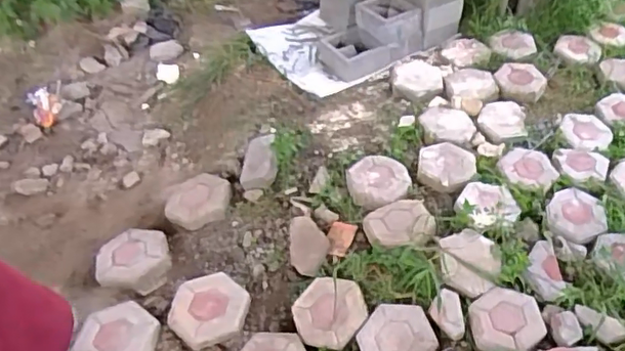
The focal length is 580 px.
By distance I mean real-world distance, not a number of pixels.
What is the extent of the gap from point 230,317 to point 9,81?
1.430m

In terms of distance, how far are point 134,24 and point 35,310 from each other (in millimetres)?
2358

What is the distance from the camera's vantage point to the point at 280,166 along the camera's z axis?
2.001 metres

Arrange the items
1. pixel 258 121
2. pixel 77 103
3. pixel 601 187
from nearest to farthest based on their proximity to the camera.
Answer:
pixel 601 187 → pixel 258 121 → pixel 77 103

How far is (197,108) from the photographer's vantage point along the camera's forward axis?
2.304 meters

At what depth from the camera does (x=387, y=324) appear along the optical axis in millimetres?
1575

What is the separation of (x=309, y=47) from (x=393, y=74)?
373 millimetres

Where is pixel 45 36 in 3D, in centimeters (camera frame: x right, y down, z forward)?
(-100.2, -53.4, 250.0)

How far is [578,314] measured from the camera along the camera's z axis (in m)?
1.512

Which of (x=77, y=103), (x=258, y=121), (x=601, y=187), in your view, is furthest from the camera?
(x=77, y=103)

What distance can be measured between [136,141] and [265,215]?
2.131 feet

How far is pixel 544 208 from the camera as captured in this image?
1794mm

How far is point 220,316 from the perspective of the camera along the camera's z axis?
1.663 m

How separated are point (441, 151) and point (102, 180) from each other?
1.179m

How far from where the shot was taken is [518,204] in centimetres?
180.6

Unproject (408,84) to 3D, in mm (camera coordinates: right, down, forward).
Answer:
(378, -354, 2230)

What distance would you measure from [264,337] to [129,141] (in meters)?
1.004

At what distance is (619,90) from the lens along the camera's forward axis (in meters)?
2.191

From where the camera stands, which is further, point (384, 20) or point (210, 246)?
point (384, 20)

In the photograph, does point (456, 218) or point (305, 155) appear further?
point (305, 155)

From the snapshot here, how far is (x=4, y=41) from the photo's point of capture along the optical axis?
2.524 m

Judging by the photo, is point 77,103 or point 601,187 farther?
point 77,103

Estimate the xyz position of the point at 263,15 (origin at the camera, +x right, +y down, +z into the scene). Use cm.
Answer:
(-19.5, -69.7, 264.3)
